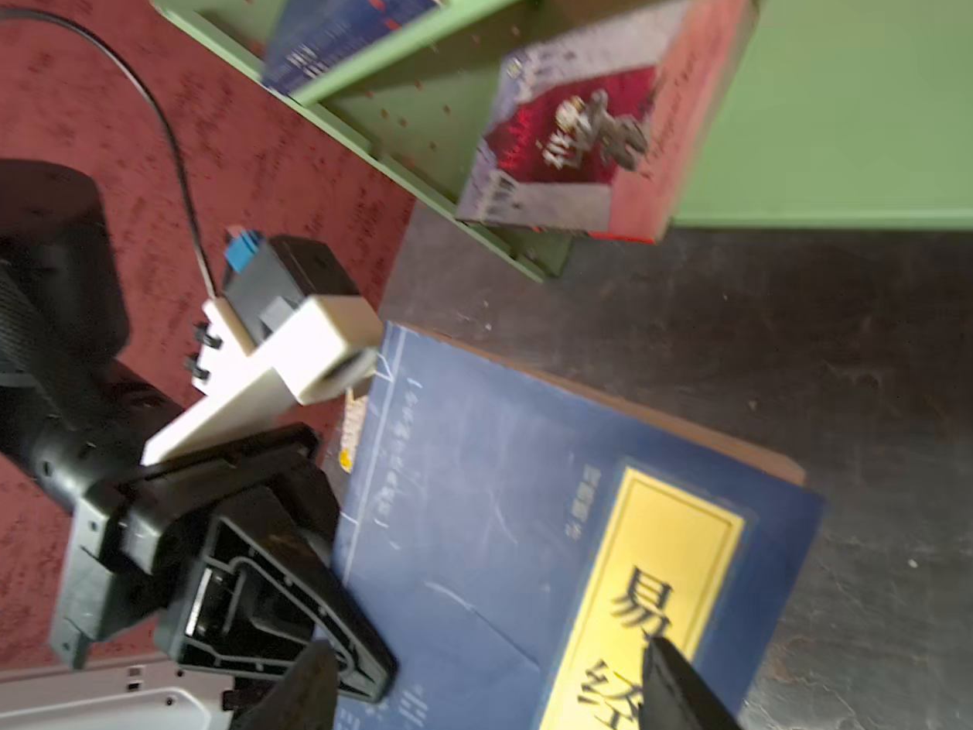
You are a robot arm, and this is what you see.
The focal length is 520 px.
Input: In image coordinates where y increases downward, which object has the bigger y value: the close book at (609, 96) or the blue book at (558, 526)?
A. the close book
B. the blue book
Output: B
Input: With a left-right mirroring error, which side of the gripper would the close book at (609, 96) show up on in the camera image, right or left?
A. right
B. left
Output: B
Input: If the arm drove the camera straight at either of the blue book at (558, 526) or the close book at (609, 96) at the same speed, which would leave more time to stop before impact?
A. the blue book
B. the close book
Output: B
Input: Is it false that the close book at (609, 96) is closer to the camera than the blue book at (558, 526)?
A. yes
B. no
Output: A
